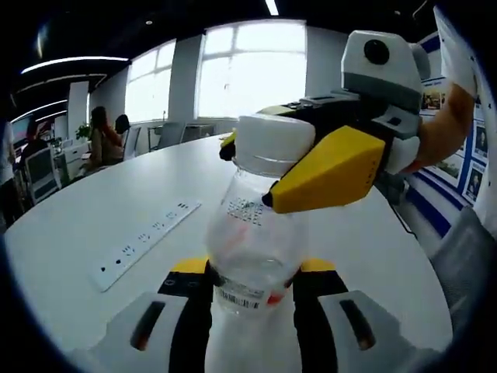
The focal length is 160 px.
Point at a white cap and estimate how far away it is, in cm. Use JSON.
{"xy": [272, 143], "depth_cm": 5.7}
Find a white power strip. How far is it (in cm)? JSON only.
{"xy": [183, 207], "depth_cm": 35.2}
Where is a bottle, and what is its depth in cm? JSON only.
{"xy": [256, 244], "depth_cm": 7.2}
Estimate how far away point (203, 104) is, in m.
2.472
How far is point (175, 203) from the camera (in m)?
0.364
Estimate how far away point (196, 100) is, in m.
2.430
